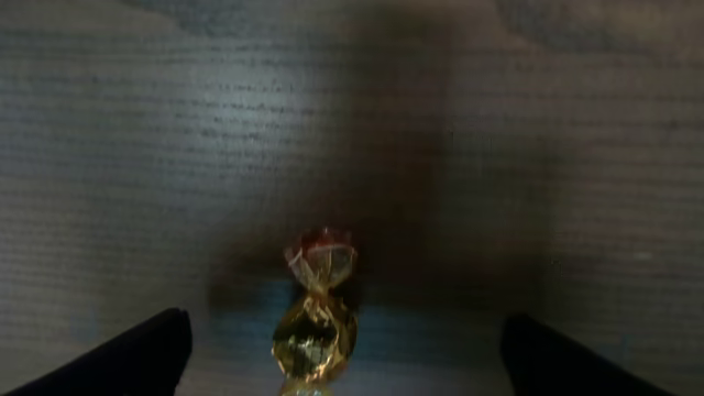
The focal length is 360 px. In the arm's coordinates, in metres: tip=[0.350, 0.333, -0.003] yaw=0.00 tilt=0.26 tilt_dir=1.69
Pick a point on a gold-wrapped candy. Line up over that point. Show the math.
Gold-wrapped candy: at (316, 328)
Where the gripper would land: (351, 312)
Error right in the image ≈ -0.008 m
Error up in the image ≈ -0.001 m
Image right, in the arm's axes = (cos(yaw), sin(yaw)) = (cos(0.00), sin(0.00)) = (1.000, 0.000)
Image up, in the arm's axes = (-sin(yaw), cos(yaw)) = (0.000, 1.000)
Move = error right × image right + error up × image up = -0.008 × (1.000, 0.000) + (-0.001) × (0.000, 1.000) = (-0.008, -0.001) m
Goal = tip + move = (0.350, 0.333) + (-0.008, -0.001) = (0.342, 0.332) m
Length of the move = √((-0.008)² + (-0.001)²) = 0.008 m
Lined up before moving (within 0.02 m)? 0.008 < 0.02, so yes
